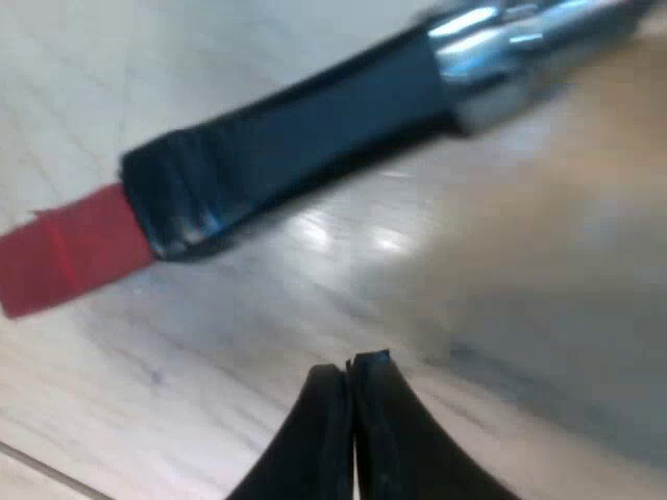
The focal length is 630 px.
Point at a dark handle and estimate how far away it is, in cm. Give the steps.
Pixel: (202, 177)
Opposite edges: (268, 98), (310, 184)
Apparent size = sqrt((310 - 268)^2 + (184 - 98)^2) = 96 px
Real size: about 1.9 cm
Depth = focal length * real size / apparent size = 630 * 1.9 / 96 = 12.5 cm
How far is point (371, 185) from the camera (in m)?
0.145
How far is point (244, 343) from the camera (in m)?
0.167
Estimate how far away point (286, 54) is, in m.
0.144
